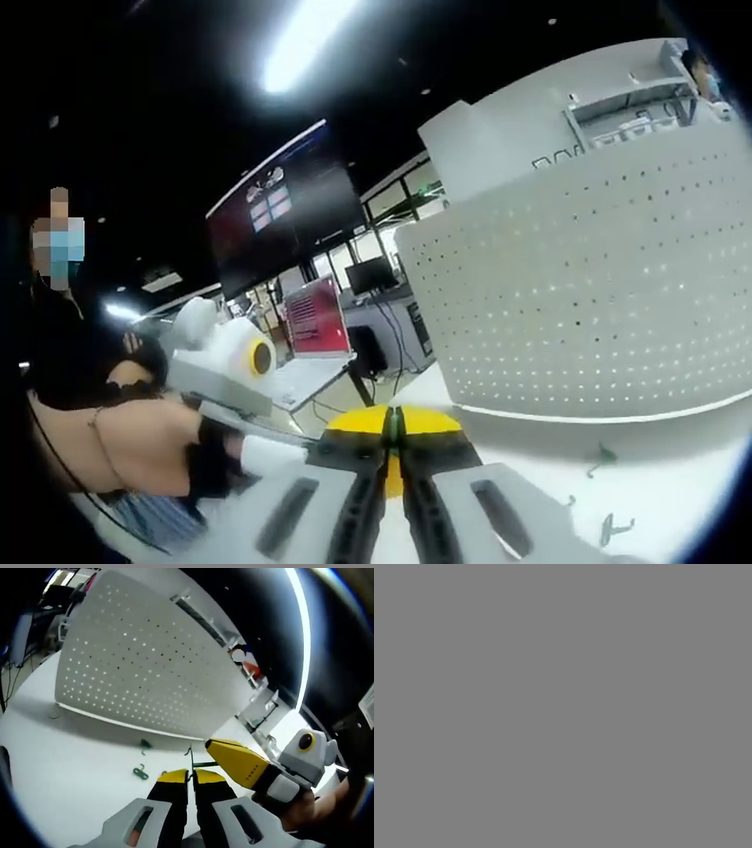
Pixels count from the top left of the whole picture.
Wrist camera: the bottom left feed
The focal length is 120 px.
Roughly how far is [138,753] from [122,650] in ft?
0.93

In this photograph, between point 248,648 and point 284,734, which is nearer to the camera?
point 248,648

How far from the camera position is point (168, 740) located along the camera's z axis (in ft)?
1.56

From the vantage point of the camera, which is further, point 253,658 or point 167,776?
point 253,658

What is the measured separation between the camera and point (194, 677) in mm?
359

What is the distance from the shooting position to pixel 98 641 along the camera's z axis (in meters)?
0.18

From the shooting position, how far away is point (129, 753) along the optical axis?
30.9 centimetres

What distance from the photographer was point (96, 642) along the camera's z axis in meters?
0.18

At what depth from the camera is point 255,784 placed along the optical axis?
73mm

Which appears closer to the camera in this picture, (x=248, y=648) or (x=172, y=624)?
(x=172, y=624)

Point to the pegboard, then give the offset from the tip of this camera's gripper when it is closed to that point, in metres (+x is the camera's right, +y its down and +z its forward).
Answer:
[140,661], offset (-0.112, -0.167, 0.139)

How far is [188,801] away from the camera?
302 millimetres

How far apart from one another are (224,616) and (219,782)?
355.2 cm

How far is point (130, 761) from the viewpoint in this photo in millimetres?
292

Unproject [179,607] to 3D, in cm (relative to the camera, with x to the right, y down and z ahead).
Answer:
(-2.2, -22.8, 20.3)

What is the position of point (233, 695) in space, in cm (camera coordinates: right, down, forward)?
(18.9, -6.4, 49.8)

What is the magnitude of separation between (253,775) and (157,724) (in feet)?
1.29

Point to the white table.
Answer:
[64,772]

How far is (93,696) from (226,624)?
11.467ft
